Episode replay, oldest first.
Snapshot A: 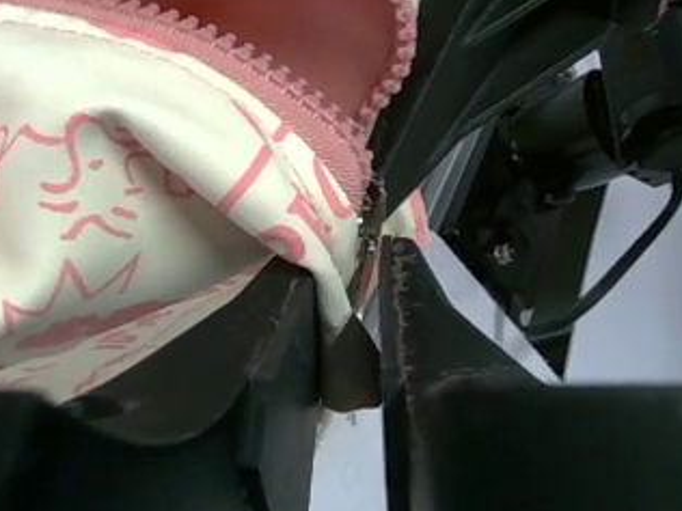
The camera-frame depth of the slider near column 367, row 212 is 15.8 cm.
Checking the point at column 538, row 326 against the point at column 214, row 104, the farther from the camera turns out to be the point at column 538, row 326.
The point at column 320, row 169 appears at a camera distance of 13.9 cm.
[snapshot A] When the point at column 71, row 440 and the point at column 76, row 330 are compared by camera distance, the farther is the point at column 76, row 330.
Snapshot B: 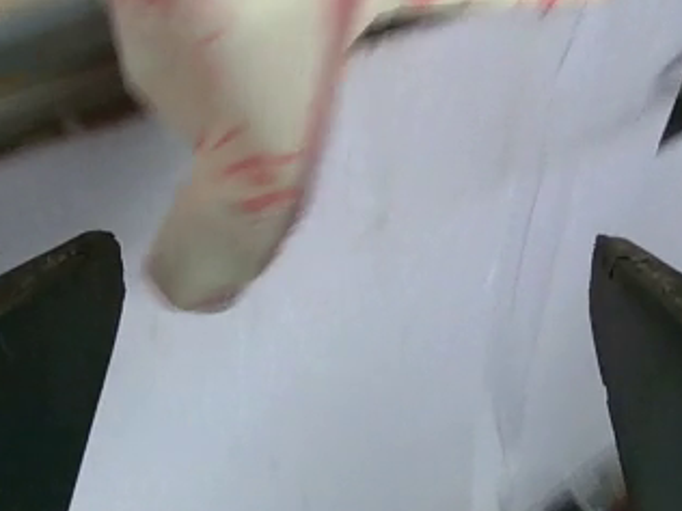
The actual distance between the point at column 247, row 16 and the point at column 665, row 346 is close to 10.0 cm.
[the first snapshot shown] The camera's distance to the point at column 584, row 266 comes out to 52.3 cm.
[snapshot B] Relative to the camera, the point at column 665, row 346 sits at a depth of 10.8 cm.
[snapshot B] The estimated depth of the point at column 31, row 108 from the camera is 22.5 cm.
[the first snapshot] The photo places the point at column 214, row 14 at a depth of 15.3 cm.
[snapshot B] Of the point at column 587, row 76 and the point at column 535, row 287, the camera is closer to the point at column 587, row 76.
